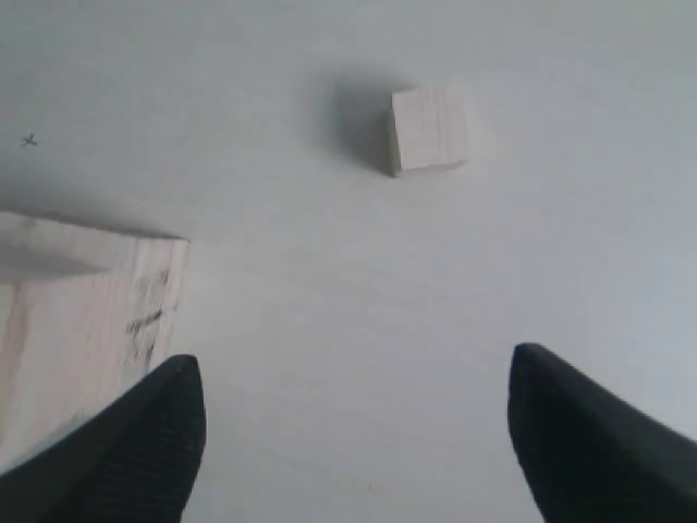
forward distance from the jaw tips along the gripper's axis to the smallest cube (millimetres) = 189
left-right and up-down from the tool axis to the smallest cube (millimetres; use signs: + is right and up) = [43, 34]
